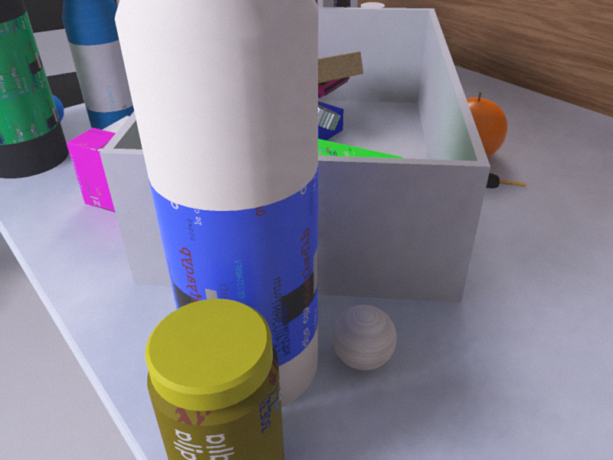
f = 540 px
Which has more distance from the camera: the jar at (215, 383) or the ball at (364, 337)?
The ball.
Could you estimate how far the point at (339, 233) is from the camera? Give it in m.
Around 0.393 metres.
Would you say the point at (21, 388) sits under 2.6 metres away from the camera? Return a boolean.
True
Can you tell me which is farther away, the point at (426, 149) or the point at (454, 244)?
The point at (426, 149).
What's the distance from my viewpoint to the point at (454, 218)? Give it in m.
Around 0.376 metres.
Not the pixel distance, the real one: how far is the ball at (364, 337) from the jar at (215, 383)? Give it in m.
Around 0.141 metres.
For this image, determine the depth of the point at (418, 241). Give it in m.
Around 0.391 metres.
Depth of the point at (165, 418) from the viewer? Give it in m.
Around 0.238 metres.
